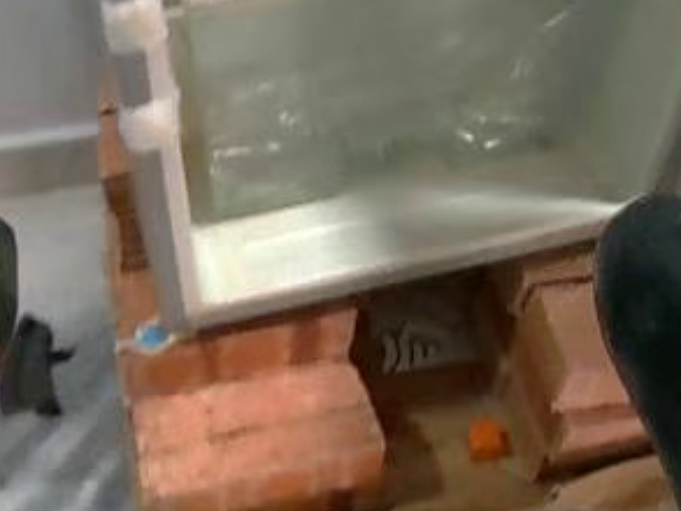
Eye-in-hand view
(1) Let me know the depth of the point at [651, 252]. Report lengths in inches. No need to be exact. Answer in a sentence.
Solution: The point at [651, 252] appears at a camera distance of 4 inches.
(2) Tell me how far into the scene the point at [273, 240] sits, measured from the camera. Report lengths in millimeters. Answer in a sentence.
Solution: Seen from the camera, the point at [273, 240] lies at a depth of 781 millimeters.
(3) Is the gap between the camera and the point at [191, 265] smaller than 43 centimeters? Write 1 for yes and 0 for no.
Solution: 0
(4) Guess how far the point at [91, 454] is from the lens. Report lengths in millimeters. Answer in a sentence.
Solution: The estimated depth of the point at [91, 454] from the camera is 910 millimeters.
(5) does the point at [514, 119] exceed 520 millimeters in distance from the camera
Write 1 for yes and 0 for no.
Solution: 1
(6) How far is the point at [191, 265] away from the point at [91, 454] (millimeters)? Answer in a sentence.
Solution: A string stretched from the point at [191, 265] to the point at [91, 454] would measure 311 millimeters.
